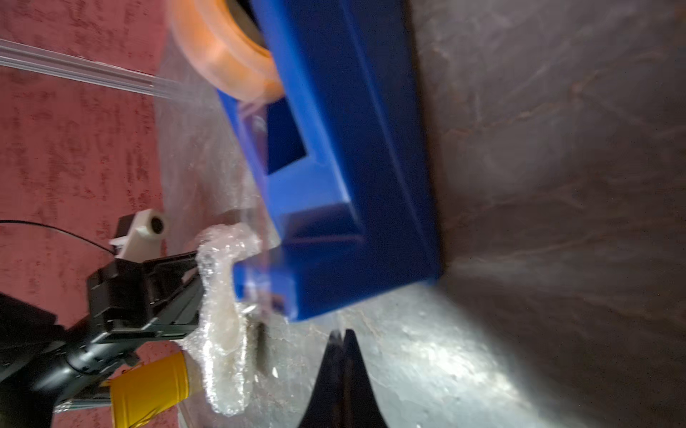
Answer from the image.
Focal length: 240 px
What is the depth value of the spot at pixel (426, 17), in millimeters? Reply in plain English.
The camera is separated from the spot at pixel (426, 17) by 98 mm.
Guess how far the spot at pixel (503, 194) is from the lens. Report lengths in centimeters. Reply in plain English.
The spot at pixel (503, 194) lies at roughly 8.4 cm from the camera.
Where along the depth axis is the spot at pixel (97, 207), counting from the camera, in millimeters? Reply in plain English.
The spot at pixel (97, 207) sits 543 mm from the camera.
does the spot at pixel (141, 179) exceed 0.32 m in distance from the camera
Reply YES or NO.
YES
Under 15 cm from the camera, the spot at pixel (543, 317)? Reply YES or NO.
YES
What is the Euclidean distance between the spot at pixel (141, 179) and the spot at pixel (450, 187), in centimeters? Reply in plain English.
Measured point to point, the spot at pixel (141, 179) and the spot at pixel (450, 187) are 74.6 cm apart.
